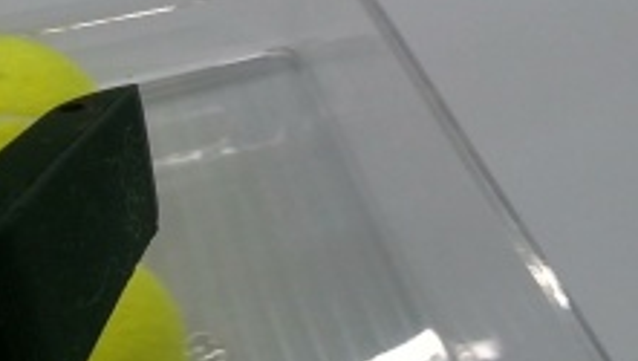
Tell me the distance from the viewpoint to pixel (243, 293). Roughly 220 mm from the viewpoint.
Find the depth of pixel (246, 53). Pixel (246, 53) sits about 287 mm away.
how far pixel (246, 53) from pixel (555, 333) It's about 176 mm.
